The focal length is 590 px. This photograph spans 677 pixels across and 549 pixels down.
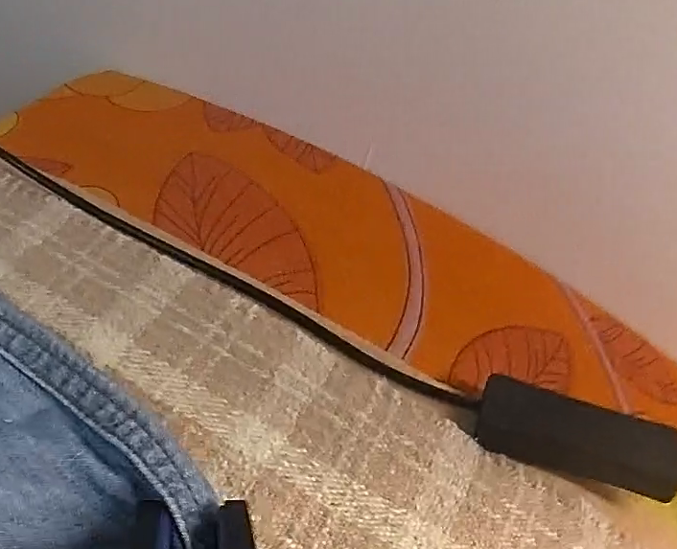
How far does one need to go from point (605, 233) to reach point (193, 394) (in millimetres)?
131

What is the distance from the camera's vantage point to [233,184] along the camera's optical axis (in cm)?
17.9

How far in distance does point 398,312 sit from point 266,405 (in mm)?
50

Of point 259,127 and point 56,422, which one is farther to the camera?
point 259,127

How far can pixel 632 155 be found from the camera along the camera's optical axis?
0.506 ft

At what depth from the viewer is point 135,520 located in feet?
0.303

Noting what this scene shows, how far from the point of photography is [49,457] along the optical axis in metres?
0.099

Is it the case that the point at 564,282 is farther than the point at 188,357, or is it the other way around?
the point at 564,282

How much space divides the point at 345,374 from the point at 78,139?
0.385ft

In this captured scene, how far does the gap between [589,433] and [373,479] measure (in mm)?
58

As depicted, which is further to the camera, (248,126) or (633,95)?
(248,126)

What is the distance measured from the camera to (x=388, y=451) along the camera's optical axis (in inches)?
4.96

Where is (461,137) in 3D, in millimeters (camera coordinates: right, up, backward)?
(39, 43, -178)

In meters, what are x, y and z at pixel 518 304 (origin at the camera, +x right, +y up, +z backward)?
(0.056, -0.008, -0.177)

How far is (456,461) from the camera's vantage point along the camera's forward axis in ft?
0.427

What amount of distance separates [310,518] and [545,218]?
0.390 ft

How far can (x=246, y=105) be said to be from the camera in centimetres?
20.6

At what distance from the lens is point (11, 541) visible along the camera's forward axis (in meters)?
0.086

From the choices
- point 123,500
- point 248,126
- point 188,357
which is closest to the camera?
point 123,500

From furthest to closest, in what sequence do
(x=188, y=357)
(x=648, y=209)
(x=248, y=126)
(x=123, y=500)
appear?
(x=248, y=126) → (x=648, y=209) → (x=188, y=357) → (x=123, y=500)

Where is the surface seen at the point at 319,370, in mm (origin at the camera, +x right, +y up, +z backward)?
(-4, -22, -135)

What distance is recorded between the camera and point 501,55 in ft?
0.518

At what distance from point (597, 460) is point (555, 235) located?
0.075m
